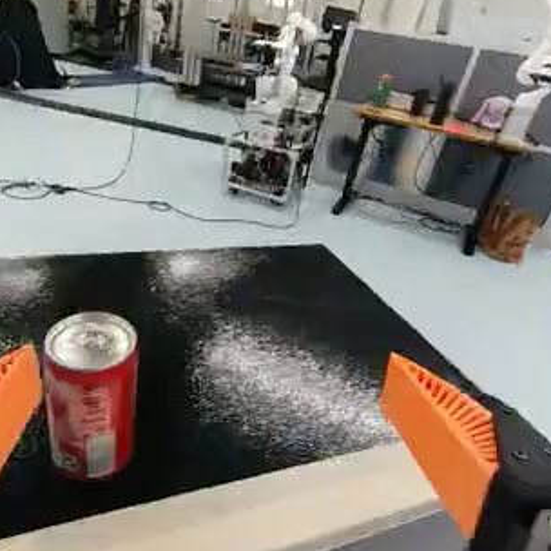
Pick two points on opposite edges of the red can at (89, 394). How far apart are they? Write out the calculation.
Actual size ~ 12.0 cm
Edge pixels: (89, 312), (89, 479)
Size in the image = 479 - 312 = 167 px
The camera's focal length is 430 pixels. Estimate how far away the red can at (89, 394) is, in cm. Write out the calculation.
Depth = focal length * actual size / size in the image = 430 * 12.0 / 167 = 30.9 cm
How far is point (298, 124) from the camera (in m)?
3.02
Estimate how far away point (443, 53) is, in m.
2.99
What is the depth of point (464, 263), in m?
2.73
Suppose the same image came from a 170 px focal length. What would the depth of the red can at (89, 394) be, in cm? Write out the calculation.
Depth = focal length * actual size / size in the image = 170 * 12.0 / 167 = 12.2 cm
